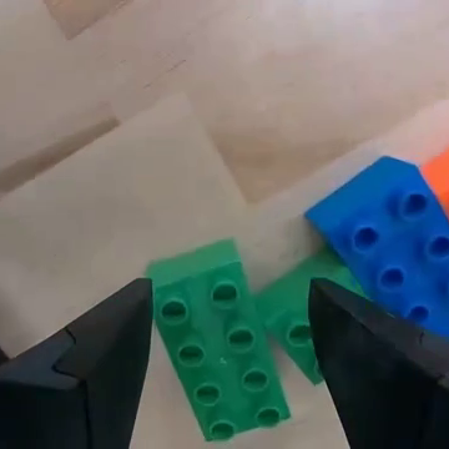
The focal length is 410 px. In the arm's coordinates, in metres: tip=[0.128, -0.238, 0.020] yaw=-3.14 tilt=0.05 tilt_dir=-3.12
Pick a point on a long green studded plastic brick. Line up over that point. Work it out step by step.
Long green studded plastic brick: pixel (215, 337)
Where the gripper would land: (232, 284)
Error right in the picture ≈ -0.004 m
Error up in the picture ≈ -0.017 m
Picture right, in the arm's axes = (cos(yaw), sin(yaw)) = (cos(-3.14), sin(-3.14)) = (-1.000, -0.002)
Picture up, in the arm's axes = (-sin(yaw), cos(yaw)) = (0.002, -1.000)
Move = error right * picture right + error up * picture up = -0.004 * (-1.000, -0.002) + (-0.017) * (0.002, -1.000) = (0.004, 0.017) m
Goal = tip + move = (0.128, -0.238) + (0.004, 0.017) = (0.132, -0.221) m
Distance to move = sqrt(0.004^2 + 0.017^2) = 0.017 m
Lined up to begin with (within 0.02 m)? 0.017 < 0.02, so yes
